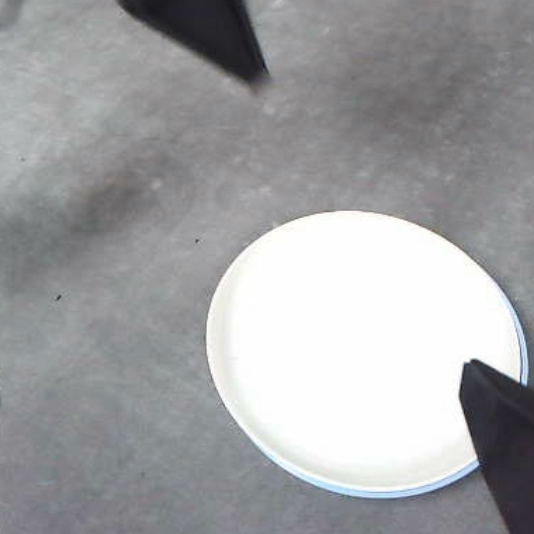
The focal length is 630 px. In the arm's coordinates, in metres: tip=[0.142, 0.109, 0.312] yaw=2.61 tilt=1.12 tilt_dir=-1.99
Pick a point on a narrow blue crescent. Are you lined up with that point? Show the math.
Narrow blue crescent: at (402, 492)
Spot straight below the gripper: below the picture
Error right in the picture ≈ 0.047 m
Error up in the picture ≈ 0.076 m
Picture right, in the arm's axes = (cos(yaw), sin(yaw)) = (cos(2.61), sin(2.61)) = (-0.862, 0.507)
Picture up, in the arm's axes = (-sin(yaw), cos(yaw)) = (-0.507, -0.862)
Move = error right × picture right + error up × picture up = 0.047 × (-0.862, 0.507) + 0.076 × (-0.507, -0.862) = (-0.079, -0.042) m
New position = tip + move = (0.142, 0.109) + (-0.079, -0.042) = (0.063, 0.067) m
Distance to move = √((-0.079)² + (-0.042)²) = 0.089 m
Lined up (within 0.02 m)? 0.089 ≥ 0.02, so no
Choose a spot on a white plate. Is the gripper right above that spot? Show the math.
White plate: at (364, 344)
Spot straight below the gripper: below the picture
Error right in the picture ≈ 0.039 m
Error up in the picture ≈ 0.180 m
Picture right, in the arm's axes = (cos(yaw), sin(yaw)) = (cos(2.61), sin(2.61)) = (-0.862, 0.507)
Picture up, in the arm's axes = (-sin(yaw), cos(yaw)) = (-0.507, -0.862)
Move = error right × picture right + error up × picture up = 0.039 × (-0.862, 0.507) + 0.180 × (-0.507, -0.862) = (-0.125, -0.135) m
New position = tip + move = (0.142, 0.109) + (-0.125, -0.135) = (0.017, -0.026) m
Distance to move = √((-0.125)² + (-0.135)²) = 0.184 m
Lined up (within 0.02 m)? 0.184 ≥ 0.02, so no
